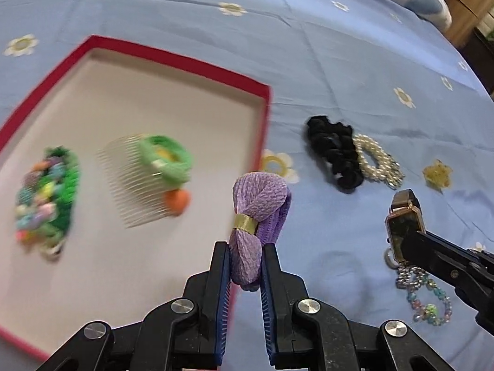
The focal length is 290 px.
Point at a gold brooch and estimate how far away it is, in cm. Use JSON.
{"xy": [438, 175], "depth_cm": 32.8}
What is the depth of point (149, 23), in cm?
32.9
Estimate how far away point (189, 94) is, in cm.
28.4
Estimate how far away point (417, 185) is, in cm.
32.6
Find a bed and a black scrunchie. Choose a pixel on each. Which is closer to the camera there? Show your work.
Bed: at (350, 59), depth ~ 43.7 cm
Black scrunchie: at (334, 152), depth ~ 27.4 cm
Compare the depths: 27.4 < 43.7
Closer: black scrunchie
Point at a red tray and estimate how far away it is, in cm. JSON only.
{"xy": [183, 61], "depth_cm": 28.0}
